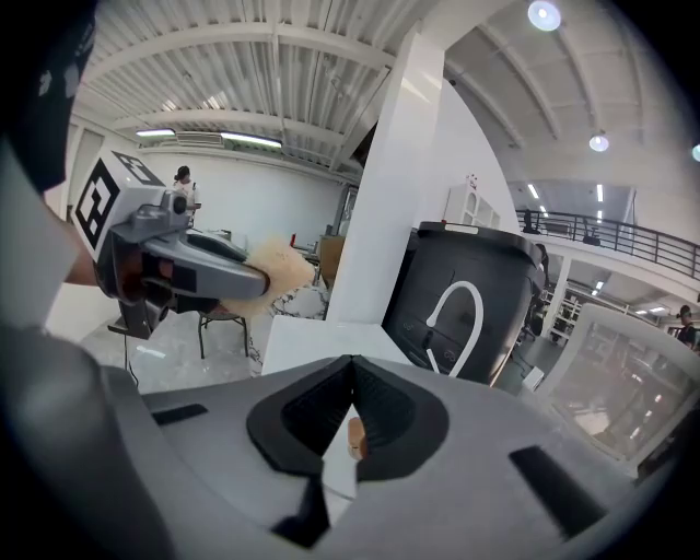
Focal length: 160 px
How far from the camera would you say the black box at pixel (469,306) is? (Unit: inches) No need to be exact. Estimated at 21 inches.
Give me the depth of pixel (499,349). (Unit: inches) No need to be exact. Its depth is about 17 inches.
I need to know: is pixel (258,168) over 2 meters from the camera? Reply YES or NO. YES
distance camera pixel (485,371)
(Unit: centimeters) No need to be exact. About 45 centimeters from the camera.
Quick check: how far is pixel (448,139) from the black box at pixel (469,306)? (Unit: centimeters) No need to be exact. It's about 231 centimeters.
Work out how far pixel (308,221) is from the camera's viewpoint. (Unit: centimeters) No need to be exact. Roughly 412 centimeters.
